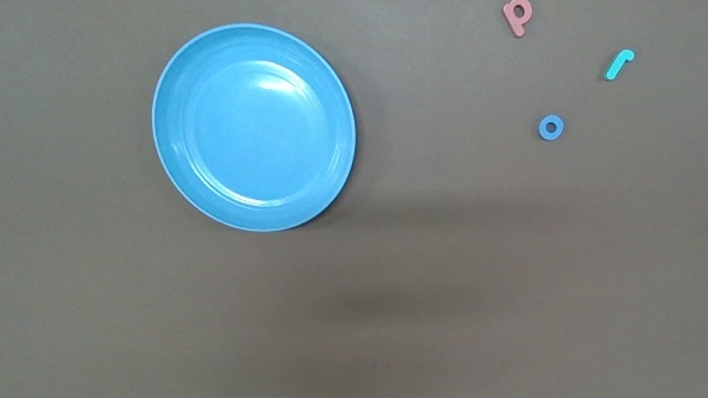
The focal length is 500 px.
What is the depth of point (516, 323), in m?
0.579
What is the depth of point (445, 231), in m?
0.543
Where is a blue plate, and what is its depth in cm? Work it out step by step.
Pixel: (253, 117)
Edges: (254, 24), (254, 230)
Span in the image = 230 - 24 = 206 px
Actual span ≈ 19.7 cm
Distance from the camera = focal length × actual span / span in the image = 500 × 19.7 / 206 = 47.8 cm
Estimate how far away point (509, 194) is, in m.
0.531
